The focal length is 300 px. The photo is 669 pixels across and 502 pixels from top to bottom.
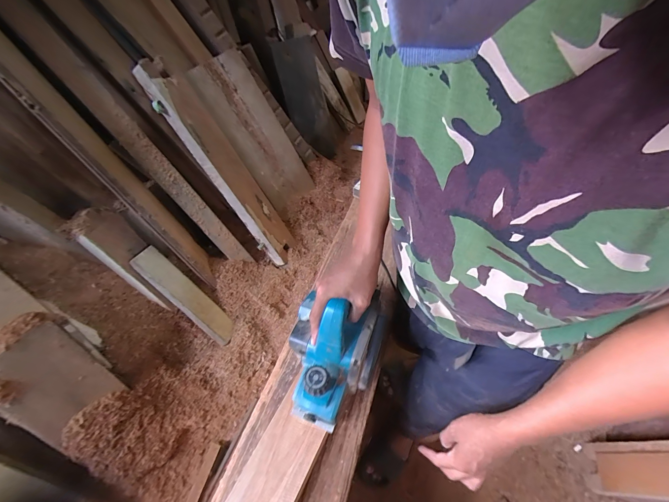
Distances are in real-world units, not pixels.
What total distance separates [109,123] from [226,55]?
51.6cm

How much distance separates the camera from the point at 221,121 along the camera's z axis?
1.09m

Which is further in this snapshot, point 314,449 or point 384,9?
point 314,449

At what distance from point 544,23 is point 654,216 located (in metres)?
0.12

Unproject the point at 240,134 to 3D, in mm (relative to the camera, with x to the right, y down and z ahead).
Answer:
(-368, -453, 1156)

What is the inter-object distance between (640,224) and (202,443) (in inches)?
47.49

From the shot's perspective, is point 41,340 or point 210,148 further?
point 210,148

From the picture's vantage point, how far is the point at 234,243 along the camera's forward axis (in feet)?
3.84

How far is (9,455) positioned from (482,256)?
1142 mm

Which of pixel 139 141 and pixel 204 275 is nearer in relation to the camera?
pixel 139 141

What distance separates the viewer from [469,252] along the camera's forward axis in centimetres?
28.5

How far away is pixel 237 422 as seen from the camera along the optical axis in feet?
3.31

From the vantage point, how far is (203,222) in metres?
1.09

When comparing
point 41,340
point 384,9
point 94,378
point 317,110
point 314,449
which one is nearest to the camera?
point 384,9

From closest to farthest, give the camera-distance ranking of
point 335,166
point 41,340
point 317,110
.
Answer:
point 41,340, point 335,166, point 317,110

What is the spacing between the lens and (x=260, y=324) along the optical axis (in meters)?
1.15

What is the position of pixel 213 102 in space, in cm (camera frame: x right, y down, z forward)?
(-43.8, -53.4, 106.8)

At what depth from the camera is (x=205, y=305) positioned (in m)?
1.07

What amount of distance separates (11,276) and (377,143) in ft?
3.33

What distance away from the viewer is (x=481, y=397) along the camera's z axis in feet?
1.63

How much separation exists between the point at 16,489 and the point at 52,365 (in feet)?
0.95

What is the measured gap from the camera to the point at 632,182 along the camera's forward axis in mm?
156

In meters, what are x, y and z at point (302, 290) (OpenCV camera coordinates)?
(-0.131, 0.160, 1.207)
